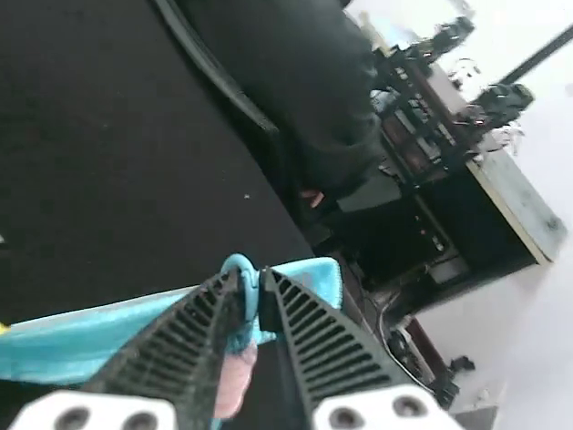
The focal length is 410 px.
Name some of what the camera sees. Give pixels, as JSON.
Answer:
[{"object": "pouch", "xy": [96, 332]}]

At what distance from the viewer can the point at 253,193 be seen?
20.28 inches

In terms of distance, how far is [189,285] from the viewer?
0.395m

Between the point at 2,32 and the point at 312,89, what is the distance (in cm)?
37.7

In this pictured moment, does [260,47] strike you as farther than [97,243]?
Yes

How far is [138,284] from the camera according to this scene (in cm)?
36.6

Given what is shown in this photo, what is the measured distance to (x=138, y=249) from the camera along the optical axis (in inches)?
15.10

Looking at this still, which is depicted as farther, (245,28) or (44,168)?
(245,28)

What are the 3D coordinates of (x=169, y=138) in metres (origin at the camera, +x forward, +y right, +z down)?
(0.481, -0.135, -0.088)

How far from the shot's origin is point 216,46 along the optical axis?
1.967 ft

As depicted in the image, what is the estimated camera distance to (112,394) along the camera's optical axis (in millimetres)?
76

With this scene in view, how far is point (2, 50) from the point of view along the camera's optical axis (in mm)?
408

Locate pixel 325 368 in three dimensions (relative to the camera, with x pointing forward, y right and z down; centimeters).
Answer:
(8.7, 0.8, 3.3)

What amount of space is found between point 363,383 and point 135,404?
44mm

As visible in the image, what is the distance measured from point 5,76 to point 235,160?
0.819 ft

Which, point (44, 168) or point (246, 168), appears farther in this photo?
point (246, 168)

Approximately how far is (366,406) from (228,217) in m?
0.404

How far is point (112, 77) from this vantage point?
1.567 ft
